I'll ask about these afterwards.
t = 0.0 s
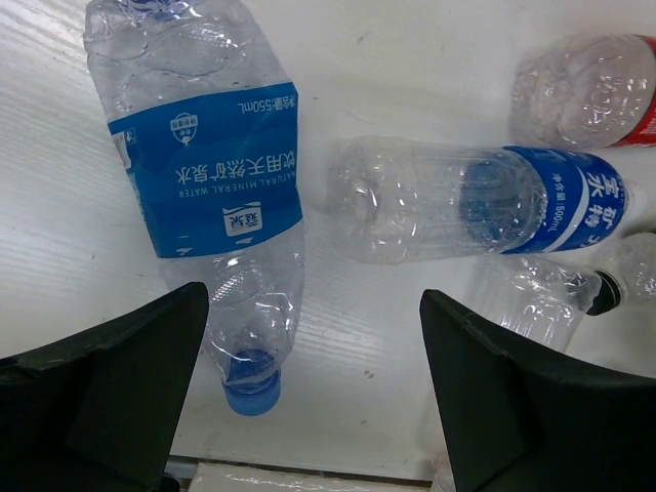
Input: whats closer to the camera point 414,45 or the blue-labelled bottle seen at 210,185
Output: the blue-labelled bottle seen at 210,185
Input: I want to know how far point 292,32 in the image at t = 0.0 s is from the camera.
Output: 20.0 centimeters
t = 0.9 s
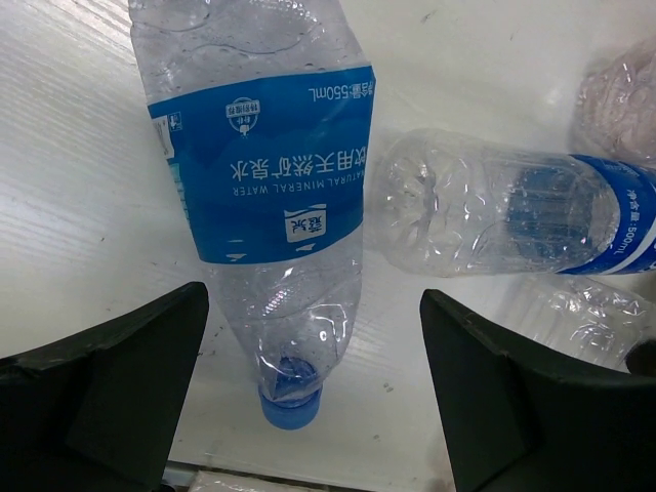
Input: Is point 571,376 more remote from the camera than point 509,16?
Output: no
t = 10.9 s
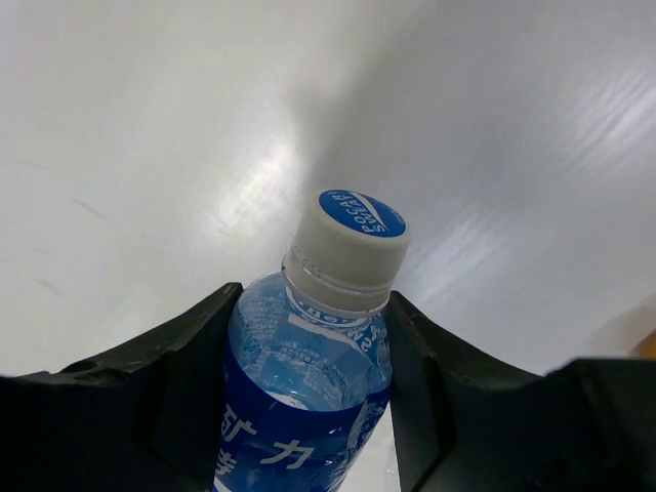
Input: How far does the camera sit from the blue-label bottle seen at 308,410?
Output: 10.3 centimeters
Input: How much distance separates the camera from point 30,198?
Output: 22.9 centimeters
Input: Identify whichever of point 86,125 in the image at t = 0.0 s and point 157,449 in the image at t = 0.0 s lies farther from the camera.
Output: point 86,125 in the image at t = 0.0 s
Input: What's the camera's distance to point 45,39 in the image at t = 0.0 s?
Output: 17.0 centimeters
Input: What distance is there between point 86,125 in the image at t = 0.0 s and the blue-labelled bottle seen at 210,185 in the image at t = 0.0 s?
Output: 7.6 centimeters
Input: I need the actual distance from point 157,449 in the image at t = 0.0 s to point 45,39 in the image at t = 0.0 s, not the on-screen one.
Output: 17.3 centimeters
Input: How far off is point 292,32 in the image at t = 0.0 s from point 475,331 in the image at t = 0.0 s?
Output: 17.3 centimeters
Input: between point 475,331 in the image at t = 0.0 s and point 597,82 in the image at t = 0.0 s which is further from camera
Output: point 597,82 in the image at t = 0.0 s
